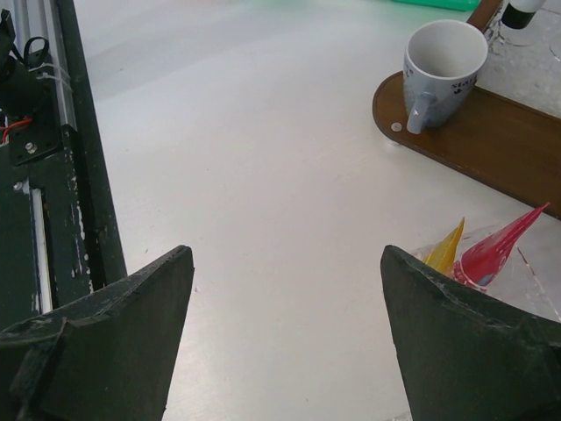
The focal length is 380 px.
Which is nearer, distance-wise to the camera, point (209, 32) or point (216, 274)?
point (216, 274)

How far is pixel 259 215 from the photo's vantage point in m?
0.416

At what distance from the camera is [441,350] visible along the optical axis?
0.090 meters

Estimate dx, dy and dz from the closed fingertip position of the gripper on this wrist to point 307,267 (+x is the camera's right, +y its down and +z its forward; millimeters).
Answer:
(24, 41, 234)

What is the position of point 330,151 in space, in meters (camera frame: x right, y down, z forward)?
(0.057, -0.068, 0.431)

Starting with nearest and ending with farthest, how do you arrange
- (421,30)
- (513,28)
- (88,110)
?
(421,30) → (513,28) → (88,110)

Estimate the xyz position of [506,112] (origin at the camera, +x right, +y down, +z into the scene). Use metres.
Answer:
(0.237, -0.103, 0.387)

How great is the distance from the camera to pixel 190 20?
1.846 feet

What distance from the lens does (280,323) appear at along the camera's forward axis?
14.44 inches

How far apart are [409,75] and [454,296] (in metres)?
0.293

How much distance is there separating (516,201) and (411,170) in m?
0.107

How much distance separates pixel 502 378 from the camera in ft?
0.212

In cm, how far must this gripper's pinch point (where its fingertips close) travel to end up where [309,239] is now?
24.7

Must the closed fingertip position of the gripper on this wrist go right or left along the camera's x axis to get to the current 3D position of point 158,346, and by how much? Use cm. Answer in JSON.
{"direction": "left", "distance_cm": 3.8}

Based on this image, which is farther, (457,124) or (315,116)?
(315,116)

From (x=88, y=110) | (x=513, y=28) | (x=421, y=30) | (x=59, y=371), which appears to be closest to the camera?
(x=59, y=371)

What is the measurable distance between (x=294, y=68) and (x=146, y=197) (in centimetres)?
24.8

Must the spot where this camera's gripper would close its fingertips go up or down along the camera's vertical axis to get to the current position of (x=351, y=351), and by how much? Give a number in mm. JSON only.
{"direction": "down", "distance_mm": 113}

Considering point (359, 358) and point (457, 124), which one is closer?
point (359, 358)

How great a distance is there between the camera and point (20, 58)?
0.565 metres

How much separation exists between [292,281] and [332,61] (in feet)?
0.941

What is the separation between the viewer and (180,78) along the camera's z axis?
520 millimetres

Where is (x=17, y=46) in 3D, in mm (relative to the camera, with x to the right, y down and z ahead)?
(-409, -256, 595)

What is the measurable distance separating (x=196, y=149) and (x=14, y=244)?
0.796 ft

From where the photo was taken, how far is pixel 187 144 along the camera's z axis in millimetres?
473

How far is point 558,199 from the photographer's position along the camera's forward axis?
1.129 feet

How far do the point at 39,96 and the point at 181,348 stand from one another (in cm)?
40.0
